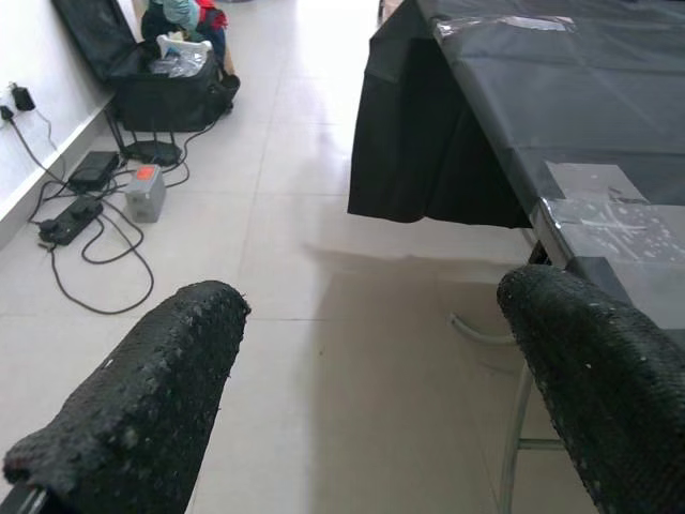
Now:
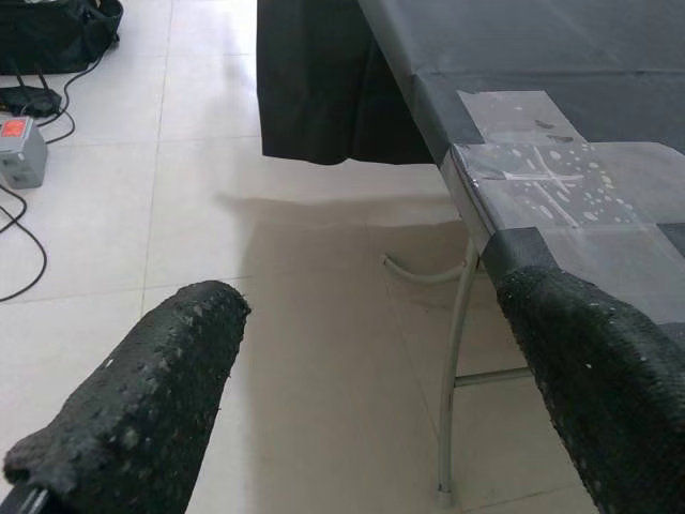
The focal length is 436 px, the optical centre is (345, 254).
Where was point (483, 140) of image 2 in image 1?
[564, 197]
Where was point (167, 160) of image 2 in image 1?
[261, 209]
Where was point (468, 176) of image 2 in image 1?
[552, 219]
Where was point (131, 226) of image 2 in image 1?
[225, 263]
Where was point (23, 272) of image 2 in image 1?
[133, 291]
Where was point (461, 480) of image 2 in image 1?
out of view
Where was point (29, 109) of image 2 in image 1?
[157, 159]
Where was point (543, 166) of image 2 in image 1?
[612, 218]
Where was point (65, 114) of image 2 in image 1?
[183, 164]
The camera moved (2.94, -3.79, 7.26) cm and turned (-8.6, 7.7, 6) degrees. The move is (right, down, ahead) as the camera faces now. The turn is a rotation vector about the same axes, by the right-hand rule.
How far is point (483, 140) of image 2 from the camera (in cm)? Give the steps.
In image 1: (564, 197)
Lens distortion: small
With the camera's turn undone = (564, 197) rotated by (8.6, -7.7, -6) degrees = (491, 114)
Parallax in y = 114 − 140 = -26 px
Pixels from centre = 114 − 254 = -140 px
Depth = (focal length × move down − pixels from centre × move ahead) ÷ parallax = (436 × (-3.79) − (-140) × 7.26) ÷ (-26) = (-1652.44 − (-1016.4)) ÷ (-26) = -636.04 ÷ (-26) = 24.5 cm
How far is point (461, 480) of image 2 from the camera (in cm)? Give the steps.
In image 1: out of view, so can't triangulate
Depth ≈ 76.3 cm
